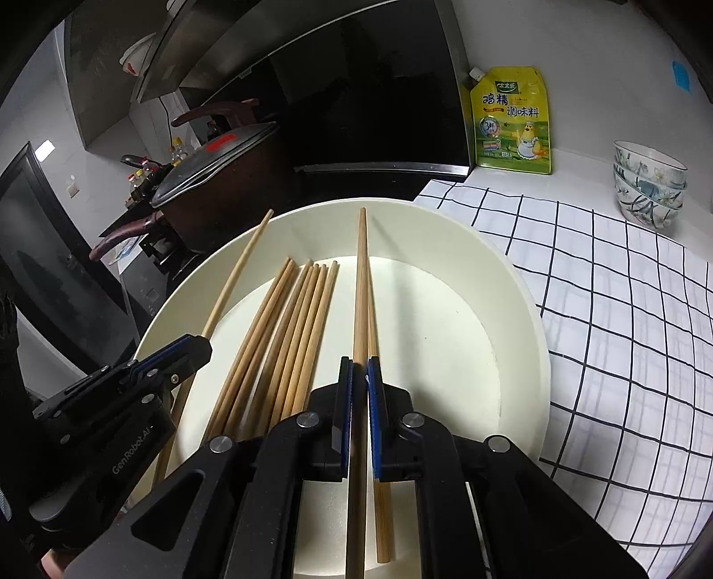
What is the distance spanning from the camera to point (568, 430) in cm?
12.6

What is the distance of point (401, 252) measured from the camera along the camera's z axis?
0.734 feet

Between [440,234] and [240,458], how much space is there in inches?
6.83

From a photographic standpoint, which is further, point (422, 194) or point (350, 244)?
point (422, 194)

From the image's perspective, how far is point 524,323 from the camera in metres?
0.11

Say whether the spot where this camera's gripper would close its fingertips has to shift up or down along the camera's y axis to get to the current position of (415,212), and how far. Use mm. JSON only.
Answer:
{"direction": "up", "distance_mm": 103}

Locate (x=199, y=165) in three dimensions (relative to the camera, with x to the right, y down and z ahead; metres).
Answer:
(-0.162, -0.142, 0.220)

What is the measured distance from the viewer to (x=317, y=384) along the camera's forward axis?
0.18 meters

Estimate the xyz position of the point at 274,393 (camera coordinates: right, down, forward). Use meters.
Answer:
(-0.059, 0.063, 0.179)

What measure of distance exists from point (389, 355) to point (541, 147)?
38.7 centimetres

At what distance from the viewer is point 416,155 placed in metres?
0.40

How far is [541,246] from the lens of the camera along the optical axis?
225mm

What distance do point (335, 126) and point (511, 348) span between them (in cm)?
49.0

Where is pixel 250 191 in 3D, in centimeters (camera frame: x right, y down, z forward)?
(-11.6, -12.1, 26.1)

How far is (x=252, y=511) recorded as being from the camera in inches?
1.67

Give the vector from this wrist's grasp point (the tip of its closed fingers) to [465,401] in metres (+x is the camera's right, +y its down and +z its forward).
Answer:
(0.062, 0.021, 0.017)

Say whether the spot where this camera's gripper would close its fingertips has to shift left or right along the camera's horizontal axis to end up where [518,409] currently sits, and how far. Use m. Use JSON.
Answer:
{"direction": "right", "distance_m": 0.073}

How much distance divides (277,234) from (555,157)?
42.2 centimetres

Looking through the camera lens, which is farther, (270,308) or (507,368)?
(270,308)

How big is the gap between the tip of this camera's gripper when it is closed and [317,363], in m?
0.07

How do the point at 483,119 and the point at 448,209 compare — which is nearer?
the point at 448,209

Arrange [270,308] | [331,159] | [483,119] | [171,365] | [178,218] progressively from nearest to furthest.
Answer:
[171,365], [270,308], [178,218], [483,119], [331,159]

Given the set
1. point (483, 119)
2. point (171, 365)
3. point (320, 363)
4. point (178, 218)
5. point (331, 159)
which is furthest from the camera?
point (331, 159)

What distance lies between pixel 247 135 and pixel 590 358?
383mm

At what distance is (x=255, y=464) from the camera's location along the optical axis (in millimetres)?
65

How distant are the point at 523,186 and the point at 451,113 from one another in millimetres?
147

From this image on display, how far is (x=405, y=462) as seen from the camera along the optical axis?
0.07m
